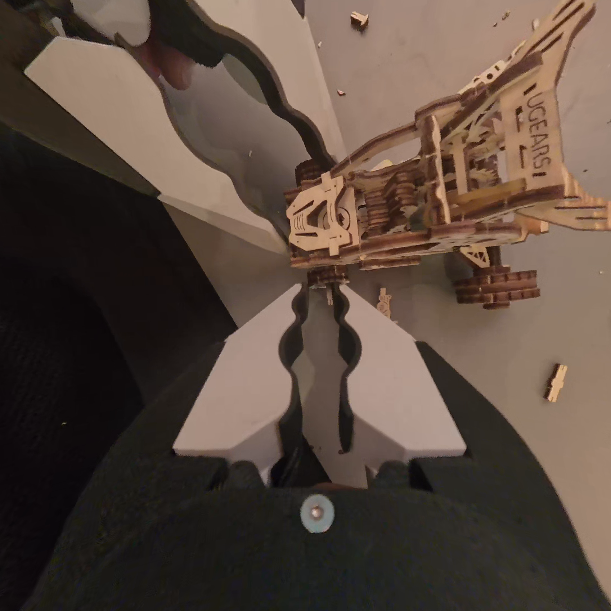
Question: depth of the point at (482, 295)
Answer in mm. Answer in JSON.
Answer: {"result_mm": 122}

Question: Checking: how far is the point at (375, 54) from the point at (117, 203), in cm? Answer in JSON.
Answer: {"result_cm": 17.7}

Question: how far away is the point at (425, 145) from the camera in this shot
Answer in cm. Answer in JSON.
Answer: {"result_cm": 9.3}

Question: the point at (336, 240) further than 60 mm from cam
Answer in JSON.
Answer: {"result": true}

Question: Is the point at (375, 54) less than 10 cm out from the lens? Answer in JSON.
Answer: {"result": false}

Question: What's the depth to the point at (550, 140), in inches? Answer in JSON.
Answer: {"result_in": 2.8}

